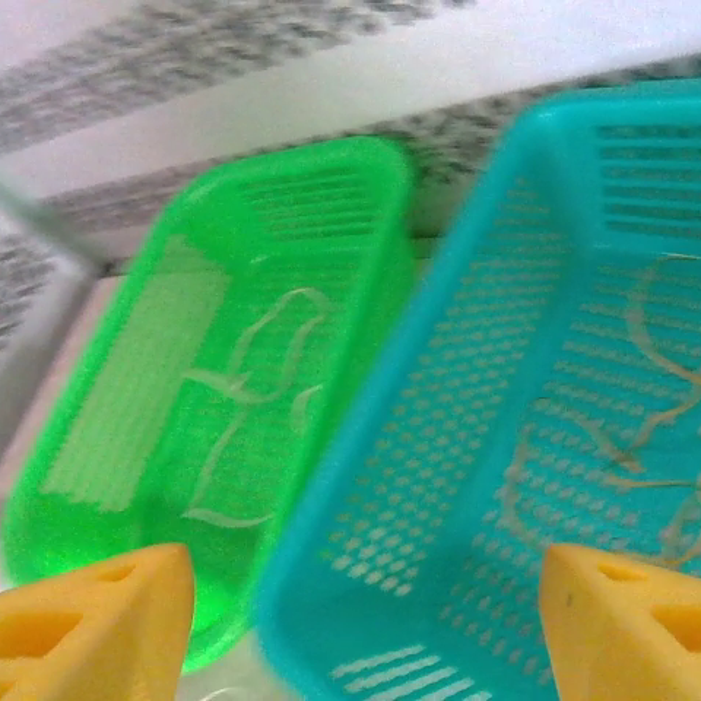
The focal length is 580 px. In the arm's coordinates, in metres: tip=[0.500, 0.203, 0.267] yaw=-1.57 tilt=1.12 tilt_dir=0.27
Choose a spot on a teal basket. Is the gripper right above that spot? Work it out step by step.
Teal basket: at (602, 376)
Going straight down, the gripper lands at: (618, 686)
Gap right in the picture ≈ 0.031 m, after correcting for the viewing angle (in raw pixels, the point is left of the landing spot)
Gap up in the picture ≈ 0.163 m
Picture right, in the arm's axes = (cos(yaw), sin(yaw)) = (cos(-1.57), sin(-1.57)) = (0.001, -1.000)
Picture up, in the arm's axes = (-sin(yaw), cos(yaw)) = (1.000, 0.001)
Move = gap right × picture right + gap up × picture up = 0.031 × (0.001, -1.000) + 0.163 × (1.000, 0.001) = (0.163, -0.031) m
Goal = tip + move = (0.500, 0.203) + (0.163, -0.031) = (0.663, 0.172) m
Length of the move = √(0.163² + (-0.031)²) = 0.166 m
Lined up (within 0.02 m)? 0.166 ≥ 0.02, so no
